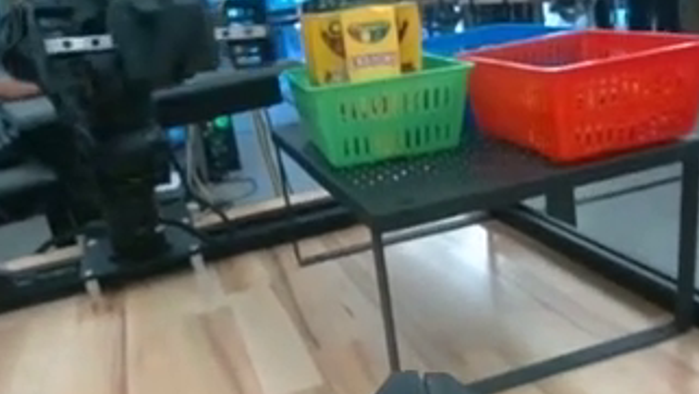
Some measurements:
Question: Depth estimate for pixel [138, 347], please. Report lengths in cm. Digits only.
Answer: 58.4

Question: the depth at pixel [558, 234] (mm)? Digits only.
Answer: 642

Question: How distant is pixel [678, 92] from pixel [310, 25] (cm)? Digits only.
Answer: 24.1

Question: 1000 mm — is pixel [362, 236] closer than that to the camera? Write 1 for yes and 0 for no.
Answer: 1

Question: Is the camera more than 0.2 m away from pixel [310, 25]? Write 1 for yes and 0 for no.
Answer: 1

